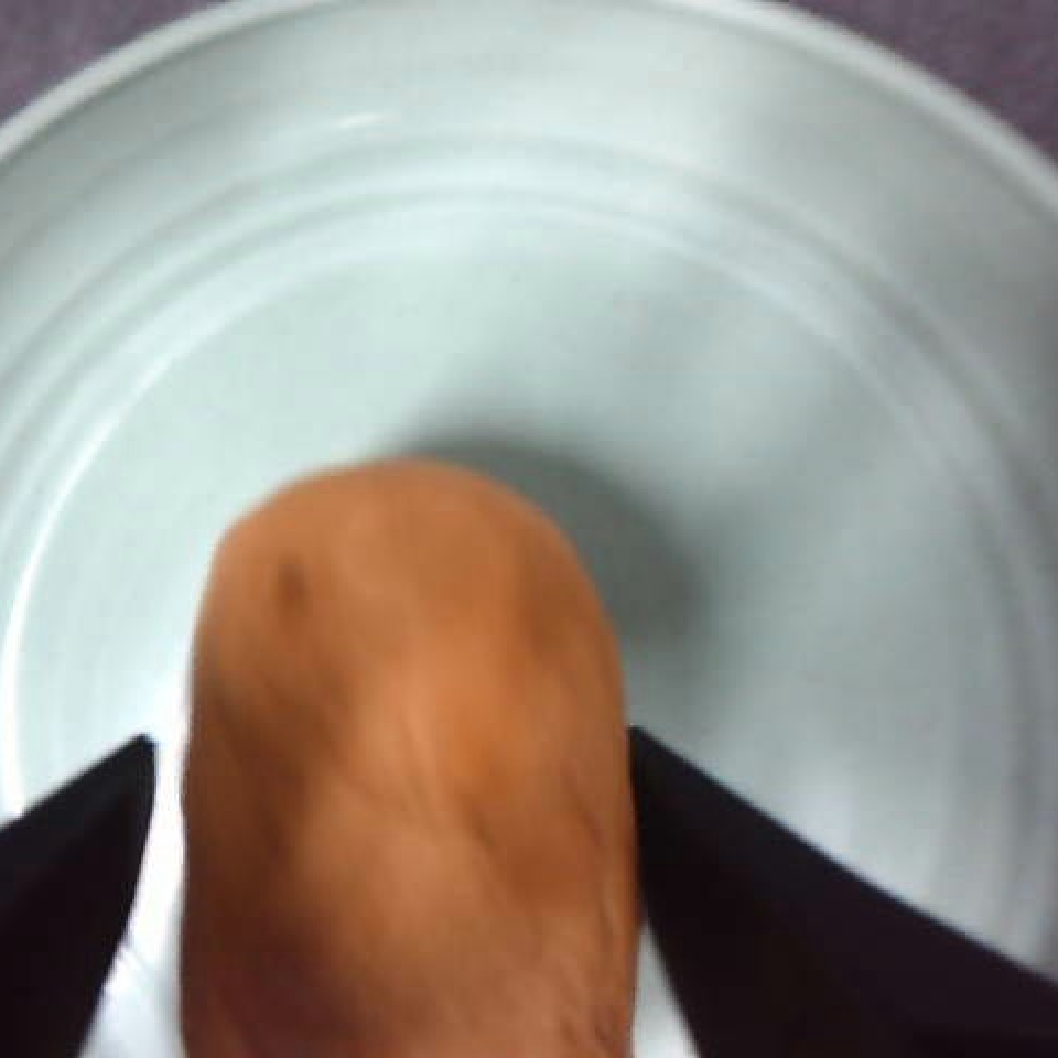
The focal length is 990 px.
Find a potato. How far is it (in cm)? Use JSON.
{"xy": [413, 816], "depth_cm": 9.8}
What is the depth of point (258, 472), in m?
0.15
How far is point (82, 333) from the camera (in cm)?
14.7
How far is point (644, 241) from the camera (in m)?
0.14
